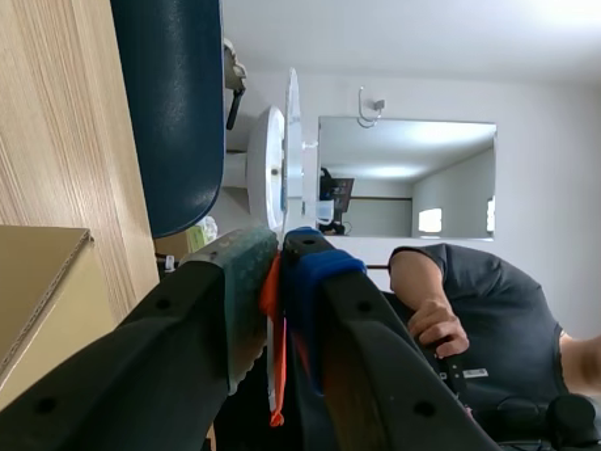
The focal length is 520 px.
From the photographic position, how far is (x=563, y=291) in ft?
7.933

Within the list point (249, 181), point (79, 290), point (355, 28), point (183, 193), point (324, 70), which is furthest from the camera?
point (324, 70)

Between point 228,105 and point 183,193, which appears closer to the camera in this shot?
point 183,193

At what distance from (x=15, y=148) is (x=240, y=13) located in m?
1.857

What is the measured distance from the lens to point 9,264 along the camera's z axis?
0.546ft

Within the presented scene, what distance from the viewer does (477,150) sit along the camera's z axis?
269.1cm

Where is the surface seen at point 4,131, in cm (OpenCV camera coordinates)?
(-16.9, -5.4, 30.1)

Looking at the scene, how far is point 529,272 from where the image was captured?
244.0cm

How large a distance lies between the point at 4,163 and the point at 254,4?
1.795 metres

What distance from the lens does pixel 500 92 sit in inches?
97.57

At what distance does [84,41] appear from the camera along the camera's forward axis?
0.398 meters

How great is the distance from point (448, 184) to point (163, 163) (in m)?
2.656

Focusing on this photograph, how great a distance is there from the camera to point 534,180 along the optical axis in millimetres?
2453

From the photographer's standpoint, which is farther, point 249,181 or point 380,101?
point 380,101

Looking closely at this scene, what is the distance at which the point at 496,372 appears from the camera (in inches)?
38.86

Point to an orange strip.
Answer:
(279, 363)

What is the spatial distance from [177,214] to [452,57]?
199.1cm

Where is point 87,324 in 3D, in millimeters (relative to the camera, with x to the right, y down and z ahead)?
(-73, 34, 179)
